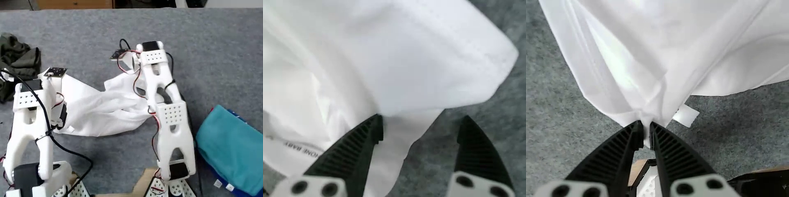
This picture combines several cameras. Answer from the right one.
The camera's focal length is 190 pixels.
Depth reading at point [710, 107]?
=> around 189 millimetres
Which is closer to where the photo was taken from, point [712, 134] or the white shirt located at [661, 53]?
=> the white shirt located at [661, 53]
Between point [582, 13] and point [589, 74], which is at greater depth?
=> point [589, 74]
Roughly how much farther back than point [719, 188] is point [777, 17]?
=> around 68 millimetres
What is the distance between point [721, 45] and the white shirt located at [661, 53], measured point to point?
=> around 49 millimetres
